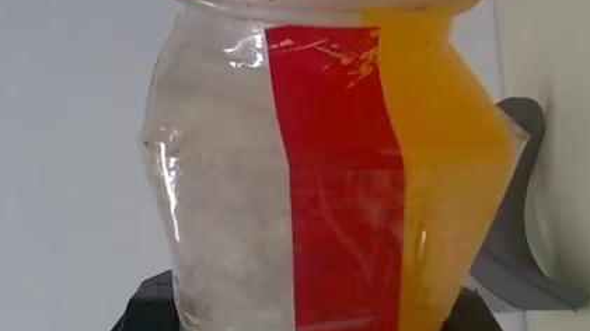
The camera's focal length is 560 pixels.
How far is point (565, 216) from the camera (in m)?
0.453
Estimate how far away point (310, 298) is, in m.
0.063
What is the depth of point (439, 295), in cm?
6.6
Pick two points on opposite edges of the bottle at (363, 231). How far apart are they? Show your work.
Actual size ≈ 3.7 cm
Edges: (166, 231), (485, 231)
Size in the image = 485 - 166 = 319 px
